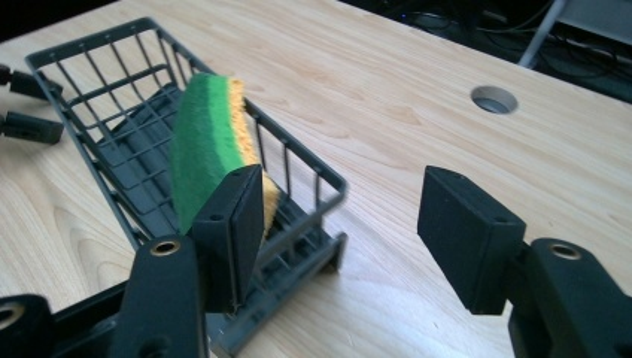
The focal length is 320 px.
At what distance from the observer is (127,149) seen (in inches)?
11.20

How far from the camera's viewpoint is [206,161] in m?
0.15

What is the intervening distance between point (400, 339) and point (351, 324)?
0.03m

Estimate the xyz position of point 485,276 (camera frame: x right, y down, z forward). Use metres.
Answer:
(0.041, 0.023, 0.078)

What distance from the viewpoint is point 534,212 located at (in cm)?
26.6

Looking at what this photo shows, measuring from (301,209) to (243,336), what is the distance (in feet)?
0.32

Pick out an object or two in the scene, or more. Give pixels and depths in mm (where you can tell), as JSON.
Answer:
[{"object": "basket", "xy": [90, 67]}, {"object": "sponge", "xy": [204, 146], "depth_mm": 157}]

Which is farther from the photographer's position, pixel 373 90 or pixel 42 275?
pixel 373 90

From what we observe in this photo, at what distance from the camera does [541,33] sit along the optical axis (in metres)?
1.31

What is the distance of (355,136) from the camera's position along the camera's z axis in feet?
1.05

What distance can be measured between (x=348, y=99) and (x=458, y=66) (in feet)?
0.51

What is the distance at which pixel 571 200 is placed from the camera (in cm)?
27.3

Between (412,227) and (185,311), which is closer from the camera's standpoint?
(185,311)

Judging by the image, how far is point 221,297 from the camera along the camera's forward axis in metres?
0.08

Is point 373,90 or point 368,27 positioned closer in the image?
point 373,90

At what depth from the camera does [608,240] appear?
0.25 metres

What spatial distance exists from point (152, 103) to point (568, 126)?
41.3 cm

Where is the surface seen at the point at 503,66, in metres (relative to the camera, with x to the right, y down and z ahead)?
(0.232, -0.140, 0.395)
